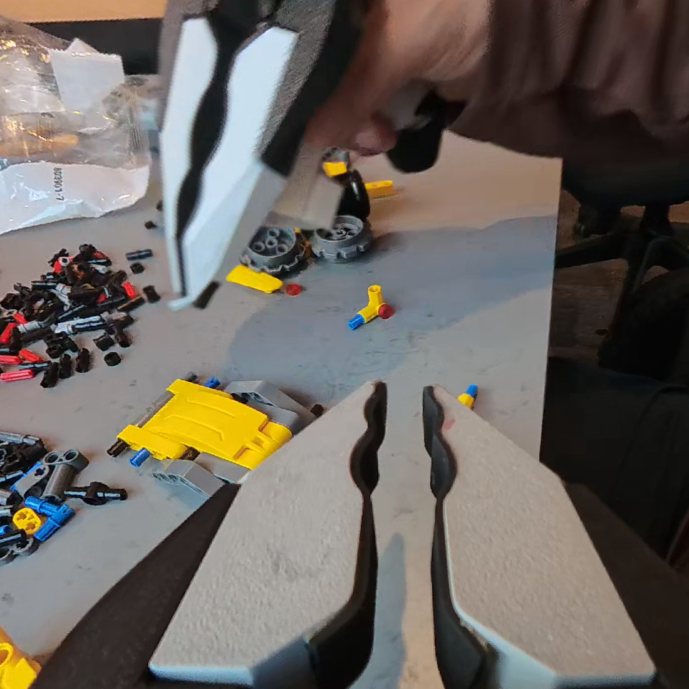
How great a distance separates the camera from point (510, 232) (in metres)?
0.328

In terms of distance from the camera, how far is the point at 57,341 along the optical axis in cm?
30.6

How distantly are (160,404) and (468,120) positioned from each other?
205 mm

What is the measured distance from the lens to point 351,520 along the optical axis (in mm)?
83

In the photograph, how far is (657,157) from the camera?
28.2 cm

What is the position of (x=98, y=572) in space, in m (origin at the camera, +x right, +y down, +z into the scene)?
(-0.094, 0.091, 0.197)

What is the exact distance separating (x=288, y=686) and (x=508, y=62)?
25.1 centimetres

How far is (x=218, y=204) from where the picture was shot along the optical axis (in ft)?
0.675

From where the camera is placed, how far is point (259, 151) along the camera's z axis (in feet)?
0.639

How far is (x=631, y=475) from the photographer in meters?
0.272

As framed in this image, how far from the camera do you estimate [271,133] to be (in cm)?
19.3

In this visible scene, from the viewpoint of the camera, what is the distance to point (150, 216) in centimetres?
41.8

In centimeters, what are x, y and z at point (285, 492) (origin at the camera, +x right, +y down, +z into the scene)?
(-1.0, 2.8, 9.1)

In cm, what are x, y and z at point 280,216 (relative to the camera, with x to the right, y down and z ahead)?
(-2.4, -4.9, 22.5)
